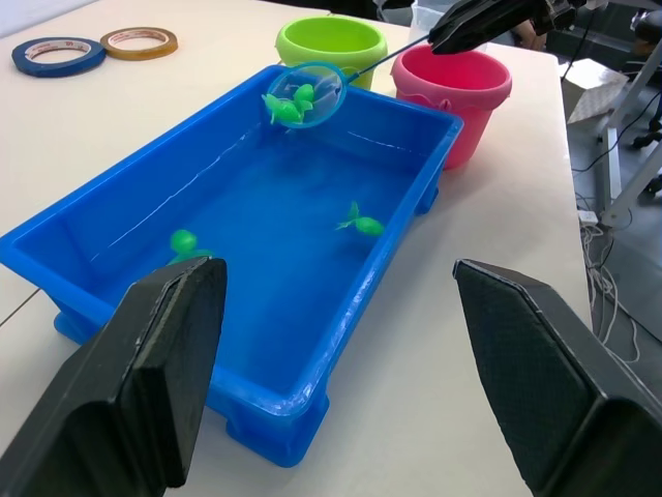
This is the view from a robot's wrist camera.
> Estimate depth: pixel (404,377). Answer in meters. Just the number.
0.230
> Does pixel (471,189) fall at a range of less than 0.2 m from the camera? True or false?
False.
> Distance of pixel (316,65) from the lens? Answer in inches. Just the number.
13.6
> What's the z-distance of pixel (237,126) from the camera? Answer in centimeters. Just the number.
33.0
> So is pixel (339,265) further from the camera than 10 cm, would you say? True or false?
True.
